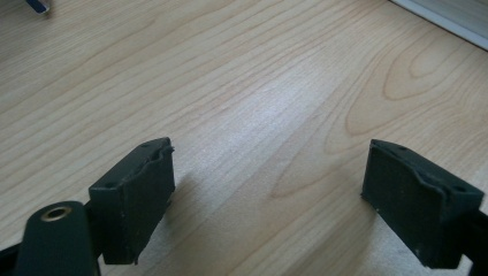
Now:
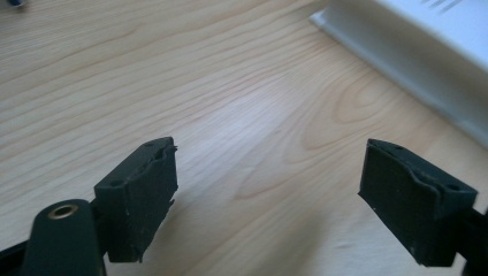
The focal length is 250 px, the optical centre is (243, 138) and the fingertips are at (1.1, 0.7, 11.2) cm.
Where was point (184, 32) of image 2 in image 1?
[205, 15]
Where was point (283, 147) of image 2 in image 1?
[324, 135]
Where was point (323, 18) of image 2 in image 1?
out of view
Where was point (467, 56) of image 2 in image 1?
out of view
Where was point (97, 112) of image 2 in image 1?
[123, 112]
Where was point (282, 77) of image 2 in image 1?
[317, 52]
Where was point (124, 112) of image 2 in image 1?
[150, 109]
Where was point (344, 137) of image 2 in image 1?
[398, 116]
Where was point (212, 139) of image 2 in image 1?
[242, 131]
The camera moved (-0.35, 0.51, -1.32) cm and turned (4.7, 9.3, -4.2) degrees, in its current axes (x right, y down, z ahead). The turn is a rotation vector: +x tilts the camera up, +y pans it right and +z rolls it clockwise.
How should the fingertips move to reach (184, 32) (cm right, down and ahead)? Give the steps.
Match in image 1: (205, 15)
Lens distortion: small
With the camera's turn undone = (205, 15) rotated by (-4.7, -9.3, 4.2) degrees = (173, 32)
Disparity in x = 173 - 184 = -11 px
Pixels from centre = 173 - 243 = -70 px
Depth = (focal length * move right - pixels from centre * move ahead) / disparity = (250 * (-0.35) - (-70) * (-1.32)) / (-11) = (-87.5 - 92.4) / (-11) = -179.9 / (-11) = 16.4 cm
Right of the camera = (x - centre x) * depth / focal length = (184 - 243) * 16.4 / 250 = -3.9 cm
Down from the camera = (y - centre y) * depth / focal length = (32 - 138) * 16.4 / 250 = -7.0 cm
Offset = (right, down, depth) - fingertips = (-3.9, -7.0, 16.4) - (1.1, 0.7, 11.2) = (-5.0, -7.7, 5.2) cm
Is that point where the fingertips would close? no
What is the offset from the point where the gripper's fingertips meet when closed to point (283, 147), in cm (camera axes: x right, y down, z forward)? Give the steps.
Match in image 1: (324, 135)
Lens distortion: small
With the camera's turn undone = (324, 135) rotated by (-4.7, -9.3, 4.2) degrees = (281, 160)
Disparity in y = 160 - 147 = 13 px
Pixels from centre = 160 - 138 = 22 px
Depth = (focal length * move down - pixels from centre * move ahead) / disparity = (250 * 0.51 - 22 * (-1.32)) / 13 = (127.5 - (-29.04)) / 13 = 156.54 / 13 = 12.0 cm
Right of the camera = (x - centre x) * depth / focal length = (283 - 243) * 12.0 / 250 = 1.9 cm
Down from the camera = (y - centre y) * depth / focal length = (147 - 138) * 12.0 / 250 = 0.4 cm
Offset = (right, down, depth) - fingertips = (1.9, 0.4, 12.0) - (1.1, 0.7, 11.2) = (0.8, -0.3, 0.8) cm
Is that point where the fingertips would close? maybe
